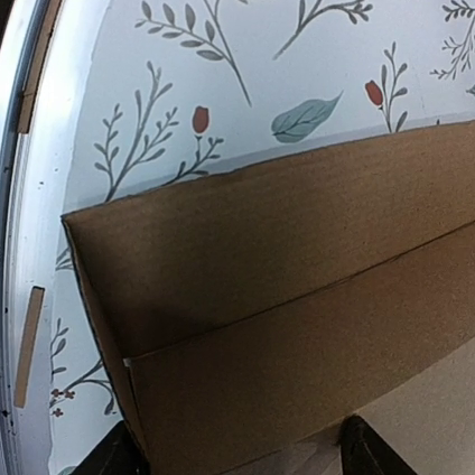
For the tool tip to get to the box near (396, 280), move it 6.3 cm right, 1.3 cm up and 6.0 cm forward.
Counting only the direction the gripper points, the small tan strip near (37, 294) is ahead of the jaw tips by 4.9 cm.
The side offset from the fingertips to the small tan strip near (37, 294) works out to 7.6 cm left.
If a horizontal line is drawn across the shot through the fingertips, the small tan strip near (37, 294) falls above it.
